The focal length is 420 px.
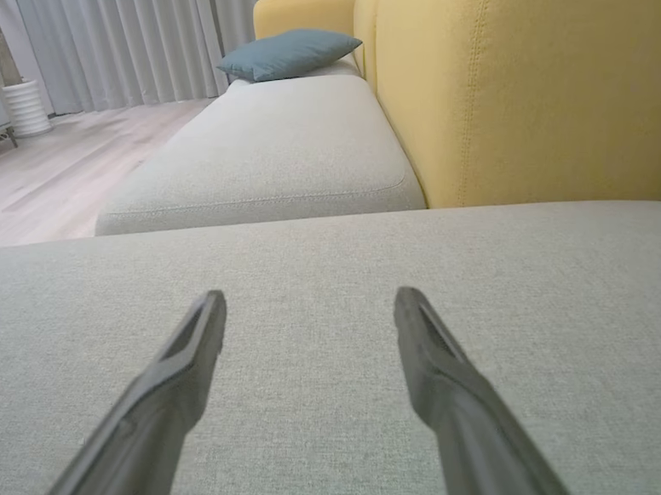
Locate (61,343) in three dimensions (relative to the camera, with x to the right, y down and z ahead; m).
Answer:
(-0.211, 0.075, 0.310)

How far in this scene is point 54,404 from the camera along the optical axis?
0.259 meters

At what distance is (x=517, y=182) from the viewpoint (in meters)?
0.582

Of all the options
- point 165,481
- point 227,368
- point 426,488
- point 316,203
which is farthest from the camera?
point 316,203

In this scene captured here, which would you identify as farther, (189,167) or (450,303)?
(189,167)

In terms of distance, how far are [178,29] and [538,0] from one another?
3662 mm

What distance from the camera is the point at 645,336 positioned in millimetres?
280

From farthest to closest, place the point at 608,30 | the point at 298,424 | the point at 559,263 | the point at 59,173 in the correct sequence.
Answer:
1. the point at 59,173
2. the point at 608,30
3. the point at 559,263
4. the point at 298,424

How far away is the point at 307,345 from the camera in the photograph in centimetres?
28.6

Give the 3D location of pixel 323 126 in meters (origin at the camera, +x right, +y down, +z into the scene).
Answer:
(-0.016, -0.256, 0.902)

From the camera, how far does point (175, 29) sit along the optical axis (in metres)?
3.457

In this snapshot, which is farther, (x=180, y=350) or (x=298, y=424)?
(x=298, y=424)

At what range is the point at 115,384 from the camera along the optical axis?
0.880ft

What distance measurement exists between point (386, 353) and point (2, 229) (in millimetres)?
1806

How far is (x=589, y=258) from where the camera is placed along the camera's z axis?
0.366 meters

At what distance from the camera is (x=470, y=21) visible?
0.523m

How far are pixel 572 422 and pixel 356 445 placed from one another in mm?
118

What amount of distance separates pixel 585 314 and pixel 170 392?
309mm

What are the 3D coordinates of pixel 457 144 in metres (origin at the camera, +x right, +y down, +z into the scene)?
(0.174, -0.141, 0.594)

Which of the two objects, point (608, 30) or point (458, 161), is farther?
point (458, 161)

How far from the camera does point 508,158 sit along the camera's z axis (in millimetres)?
568

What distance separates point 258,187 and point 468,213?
1.117ft

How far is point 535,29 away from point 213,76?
11.837 feet
